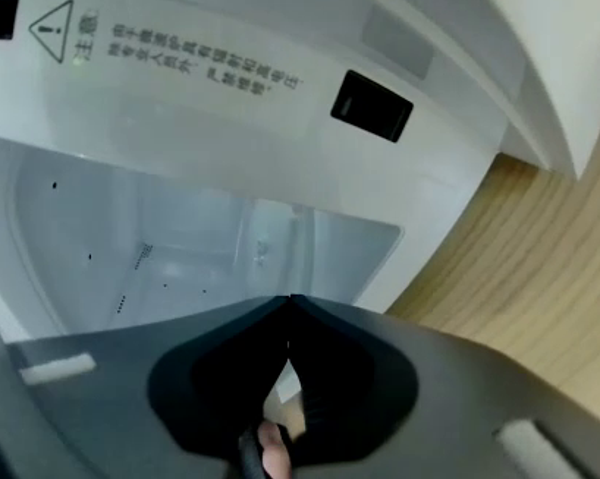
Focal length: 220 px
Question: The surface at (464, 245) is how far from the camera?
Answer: 88 mm

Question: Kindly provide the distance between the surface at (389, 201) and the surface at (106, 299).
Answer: 344 mm

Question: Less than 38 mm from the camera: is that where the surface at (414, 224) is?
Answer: Nope

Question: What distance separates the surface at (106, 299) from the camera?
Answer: 238 mm

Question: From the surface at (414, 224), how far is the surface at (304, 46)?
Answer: 63 mm

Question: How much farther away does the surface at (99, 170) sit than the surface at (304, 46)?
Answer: 151 mm

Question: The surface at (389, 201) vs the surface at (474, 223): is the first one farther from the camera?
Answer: Nope

